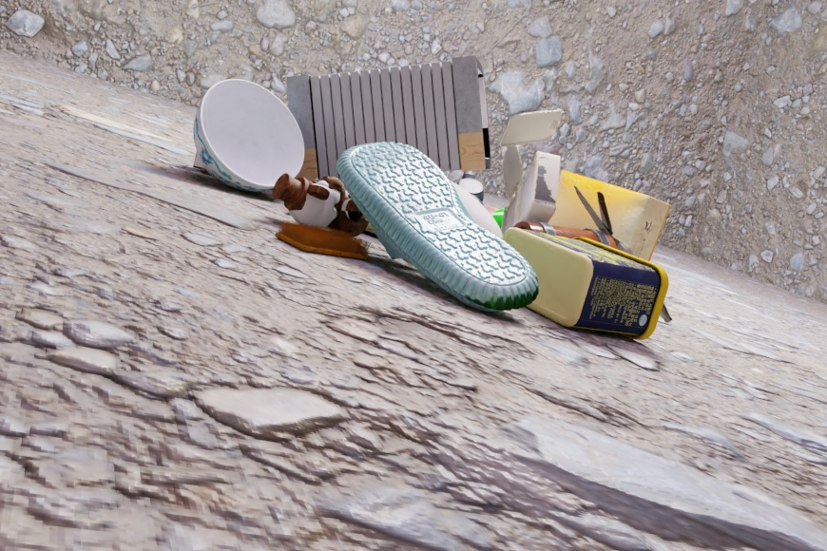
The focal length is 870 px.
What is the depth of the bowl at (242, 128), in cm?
105.8
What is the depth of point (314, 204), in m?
0.866
